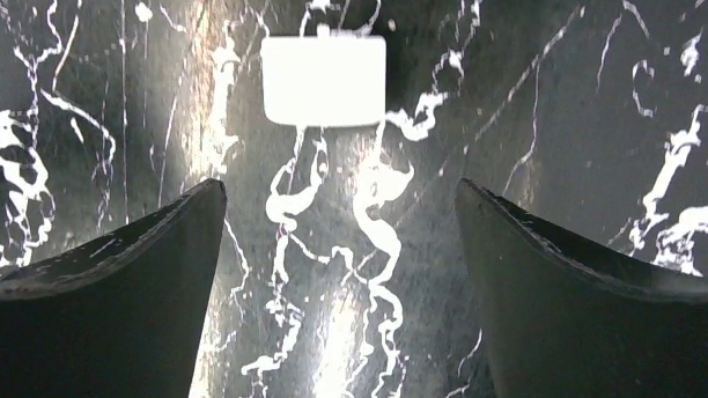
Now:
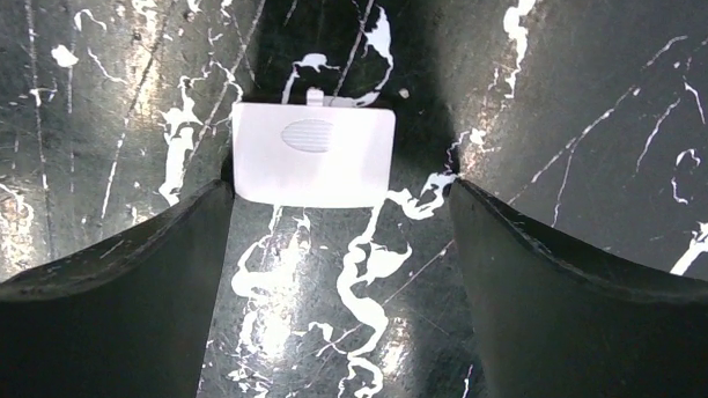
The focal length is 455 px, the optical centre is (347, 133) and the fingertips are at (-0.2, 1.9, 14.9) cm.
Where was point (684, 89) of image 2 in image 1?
[623, 7]
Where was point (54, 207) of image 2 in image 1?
[131, 140]
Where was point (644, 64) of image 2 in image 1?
out of view
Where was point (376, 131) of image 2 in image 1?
[371, 59]
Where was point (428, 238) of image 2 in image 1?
[426, 158]
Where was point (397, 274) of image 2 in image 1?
[403, 196]
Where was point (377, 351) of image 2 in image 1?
[394, 279]
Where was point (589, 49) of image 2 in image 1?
out of view
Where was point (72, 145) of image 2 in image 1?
[146, 84]
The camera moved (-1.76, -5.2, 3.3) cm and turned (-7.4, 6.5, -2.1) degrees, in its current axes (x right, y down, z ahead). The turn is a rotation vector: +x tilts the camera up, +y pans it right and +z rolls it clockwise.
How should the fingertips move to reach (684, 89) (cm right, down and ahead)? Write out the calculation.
Match in image 1: (623, 7)
Lens distortion: small
Without the rotation = (623, 7) rotated by (7.4, -6.5, 2.1) degrees = (572, -40)
Disparity in y = -40 - 89 = -129 px
Pixels from centre = -40 - 133 = -173 px
Depth = (focal length * move down - pixels from centre * move ahead) / disparity = (455 * (-5.2) - (-173) * 3.3) / (-129) = (-2366 - (-570.9)) / (-129) = -1795.1 / (-129) = 13.9 cm
Right of the camera = (x - centre x) * depth / focal length = (684 - 347) * 13.9 / 455 = 10.3 cm
Down from the camera = (y - centre y) * depth / focal length = (89 - 133) * 13.9 / 455 = -1.3 cm
From the fingertips = (right, down, depth) - fingertips = (10.3, -1.3, 13.9) - (-0.2, 1.9, 14.9) = (10.5, -3.2, -1.0) cm
If I closed now, would that point be between the fingertips? no
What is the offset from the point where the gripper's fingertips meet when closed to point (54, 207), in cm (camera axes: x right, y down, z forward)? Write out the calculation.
Match in image 1: (131, 140)
Lens distortion: small
Without the rotation = (131, 140) rotated by (7.4, -6.5, 2.1) degrees = (63, 70)
Disparity in y = 70 - 207 = -137 px
Pixels from centre = 70 - 133 = -63 px
Depth = (focal length * move down - pixels from centre * move ahead) / disparity = (455 * (-5.2) - (-63) * 3.3) / (-137) = (-2366 - (-207.9)) / (-137) = -2158.1 / (-137) = 15.8 cm
Right of the camera = (x - centre x) * depth / focal length = (54 - 347) * 15.8 / 455 = -10.2 cm
Down from the camera = (y - centre y) * depth / focal length = (207 - 133) * 15.8 / 455 = 2.6 cm
From the fingertips = (right, down, depth) - fingertips = (-10.2, 2.6, 15.8) - (-0.2, 1.9, 14.9) = (-10.0, 0.7, 0.9) cm
If I closed now, would that point be between the fingertips? no
